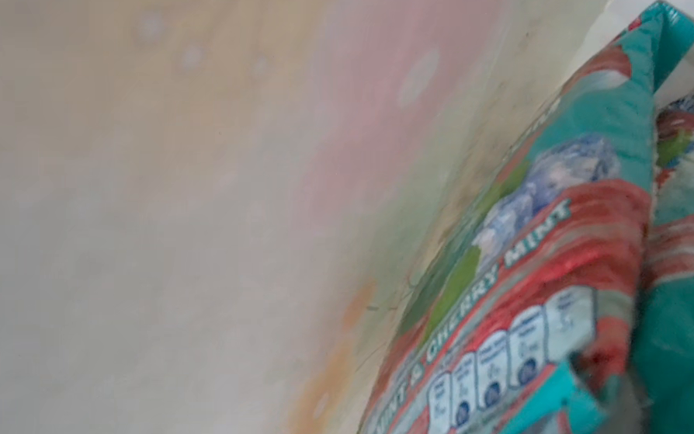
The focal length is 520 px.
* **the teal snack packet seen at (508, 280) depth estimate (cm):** 10.3
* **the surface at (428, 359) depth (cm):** 11.6
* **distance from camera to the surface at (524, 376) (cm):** 8.6
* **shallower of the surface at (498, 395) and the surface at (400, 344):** surface at (498, 395)
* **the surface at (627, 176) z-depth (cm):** 10.4
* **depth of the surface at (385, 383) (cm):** 13.6
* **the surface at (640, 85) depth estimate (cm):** 12.4
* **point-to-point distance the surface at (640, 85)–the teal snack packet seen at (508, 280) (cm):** 6.1
